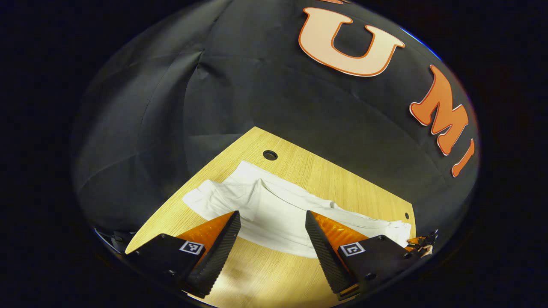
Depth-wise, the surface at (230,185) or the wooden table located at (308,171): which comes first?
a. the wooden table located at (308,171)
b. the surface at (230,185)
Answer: b
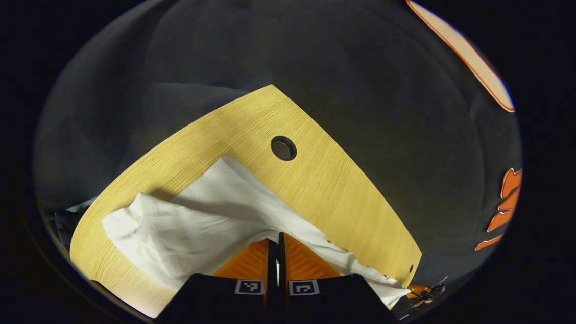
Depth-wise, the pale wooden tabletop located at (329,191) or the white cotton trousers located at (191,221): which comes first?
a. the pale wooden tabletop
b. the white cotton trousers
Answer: b
